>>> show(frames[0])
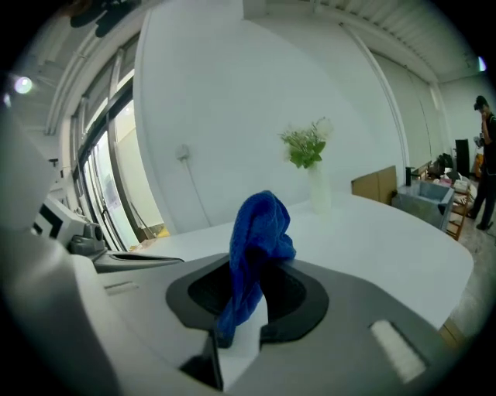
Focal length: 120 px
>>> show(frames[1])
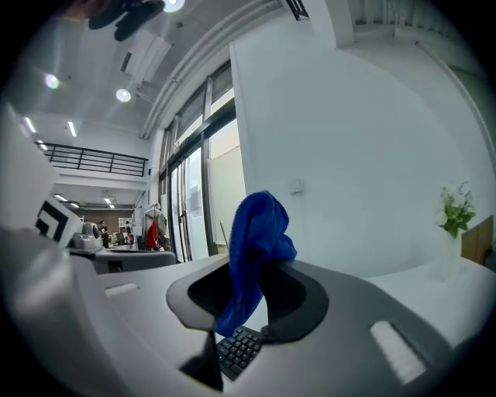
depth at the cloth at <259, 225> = 0.086 metres.
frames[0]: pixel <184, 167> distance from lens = 0.720 metres.
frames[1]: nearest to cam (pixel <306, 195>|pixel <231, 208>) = Pixel <306, 195>.
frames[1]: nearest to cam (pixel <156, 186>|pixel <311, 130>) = Pixel <311, 130>.
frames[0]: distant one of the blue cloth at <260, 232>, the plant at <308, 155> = The plant.
